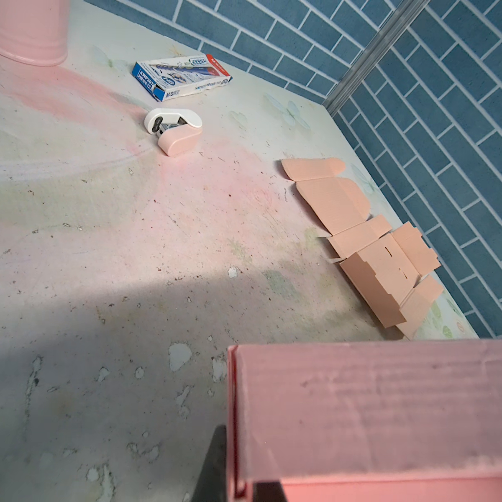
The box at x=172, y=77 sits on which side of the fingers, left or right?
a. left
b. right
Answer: a.
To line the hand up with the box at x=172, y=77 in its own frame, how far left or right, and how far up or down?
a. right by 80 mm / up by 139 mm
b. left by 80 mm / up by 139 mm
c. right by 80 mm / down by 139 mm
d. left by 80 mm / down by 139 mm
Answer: b.
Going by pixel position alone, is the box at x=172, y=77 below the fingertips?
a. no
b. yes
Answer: a.
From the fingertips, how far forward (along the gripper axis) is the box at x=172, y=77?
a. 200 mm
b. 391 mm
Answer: b.
